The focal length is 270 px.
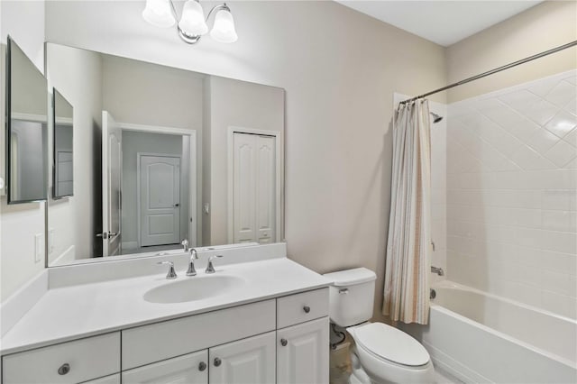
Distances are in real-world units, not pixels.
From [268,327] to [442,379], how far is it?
1532 millimetres

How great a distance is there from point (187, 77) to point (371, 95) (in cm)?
139

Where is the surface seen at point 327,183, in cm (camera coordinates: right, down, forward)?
(28, -6, 196)

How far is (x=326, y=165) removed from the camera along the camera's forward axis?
196 cm

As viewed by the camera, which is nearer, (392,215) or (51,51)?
(51,51)

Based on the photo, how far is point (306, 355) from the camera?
4.23 ft

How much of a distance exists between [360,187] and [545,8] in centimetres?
186

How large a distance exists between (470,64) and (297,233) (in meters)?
2.21

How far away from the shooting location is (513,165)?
2.15 meters

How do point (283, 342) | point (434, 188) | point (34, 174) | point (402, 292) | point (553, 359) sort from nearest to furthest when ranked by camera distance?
point (34, 174), point (283, 342), point (553, 359), point (402, 292), point (434, 188)

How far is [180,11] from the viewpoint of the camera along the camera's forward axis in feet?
4.84

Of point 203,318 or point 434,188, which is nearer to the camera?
point 203,318

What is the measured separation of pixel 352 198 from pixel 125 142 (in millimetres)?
1517

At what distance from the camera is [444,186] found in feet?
8.61

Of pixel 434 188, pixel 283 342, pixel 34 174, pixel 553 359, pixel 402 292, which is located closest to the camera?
pixel 34 174

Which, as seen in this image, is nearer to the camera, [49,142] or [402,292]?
[49,142]

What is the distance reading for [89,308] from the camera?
1018 mm

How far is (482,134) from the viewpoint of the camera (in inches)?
92.4

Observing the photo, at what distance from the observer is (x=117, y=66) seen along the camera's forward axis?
4.42ft

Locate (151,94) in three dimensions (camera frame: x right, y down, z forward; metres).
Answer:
(-0.72, -0.51, 1.42)

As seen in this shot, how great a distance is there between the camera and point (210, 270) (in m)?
1.45

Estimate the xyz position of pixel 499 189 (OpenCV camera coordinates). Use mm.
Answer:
(1738, -19, 2232)

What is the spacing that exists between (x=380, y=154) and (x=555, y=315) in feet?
5.37
